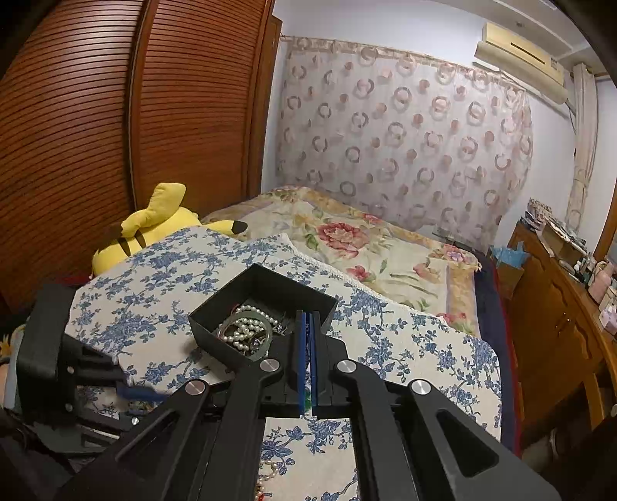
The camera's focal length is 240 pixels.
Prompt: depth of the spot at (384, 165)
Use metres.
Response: The z-distance from the camera to the spot at (384, 165) is 1.833 metres.

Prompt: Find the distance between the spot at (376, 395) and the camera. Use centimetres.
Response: Seen from the camera, the spot at (376, 395) lies at a depth of 6.3 centimetres.

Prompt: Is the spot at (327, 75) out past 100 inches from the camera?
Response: no

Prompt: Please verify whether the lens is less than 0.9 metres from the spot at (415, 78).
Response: no

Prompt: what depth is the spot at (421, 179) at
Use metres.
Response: The spot at (421, 179) lies at roughly 1.745 metres from the camera.

